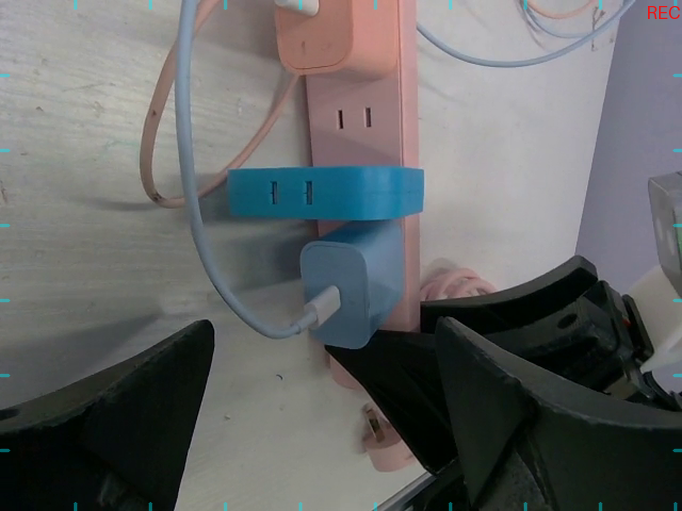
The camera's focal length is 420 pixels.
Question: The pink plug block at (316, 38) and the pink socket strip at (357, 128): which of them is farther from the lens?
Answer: The pink socket strip.

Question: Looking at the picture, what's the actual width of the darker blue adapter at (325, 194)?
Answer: ~0.016 metres.

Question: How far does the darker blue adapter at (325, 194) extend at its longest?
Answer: ~0.072 metres.

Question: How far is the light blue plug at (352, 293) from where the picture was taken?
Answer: ~0.149 metres.

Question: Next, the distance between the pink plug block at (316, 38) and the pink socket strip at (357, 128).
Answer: ~0.040 metres.

